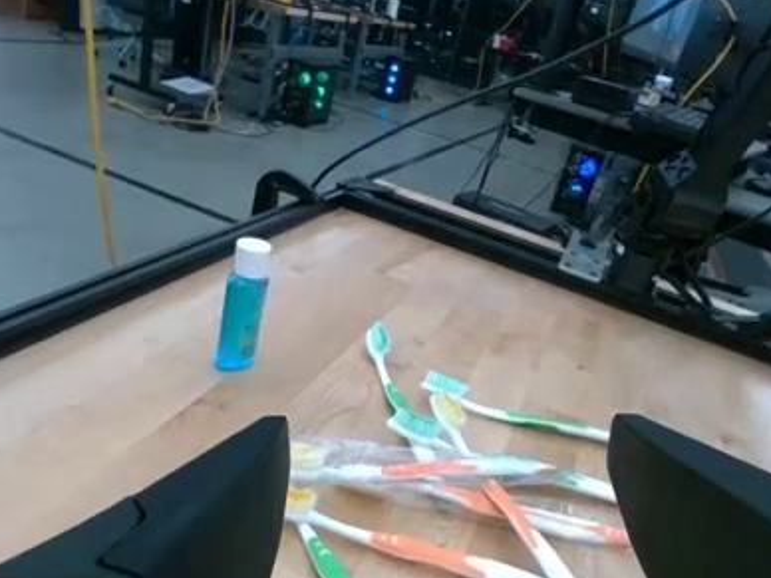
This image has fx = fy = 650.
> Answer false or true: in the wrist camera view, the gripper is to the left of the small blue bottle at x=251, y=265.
false
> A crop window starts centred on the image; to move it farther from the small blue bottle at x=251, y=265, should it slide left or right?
right
